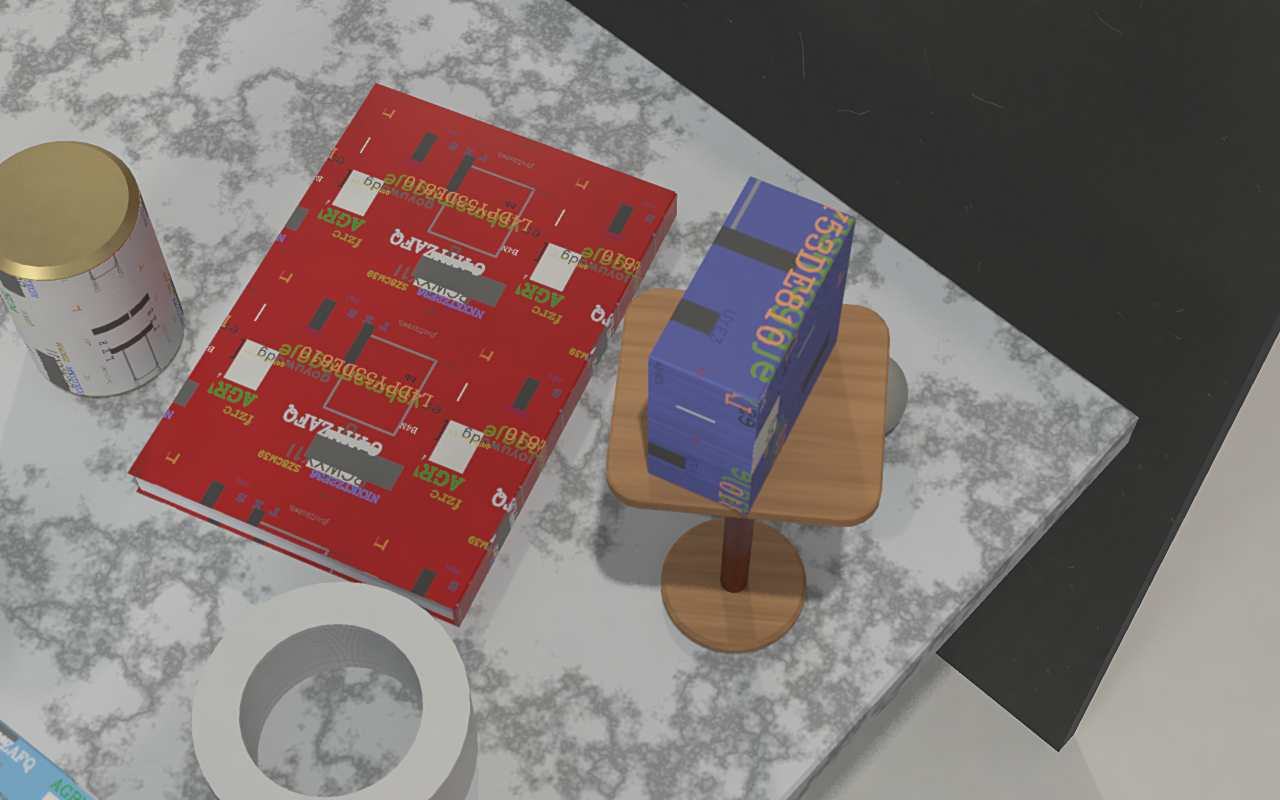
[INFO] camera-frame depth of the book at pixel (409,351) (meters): 0.981
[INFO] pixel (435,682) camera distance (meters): 0.869
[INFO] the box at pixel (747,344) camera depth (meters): 0.704
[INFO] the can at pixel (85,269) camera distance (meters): 0.901
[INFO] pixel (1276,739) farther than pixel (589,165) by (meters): 0.598
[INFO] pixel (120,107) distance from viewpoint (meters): 1.076
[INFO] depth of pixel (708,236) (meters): 1.036
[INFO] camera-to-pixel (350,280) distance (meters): 1.001
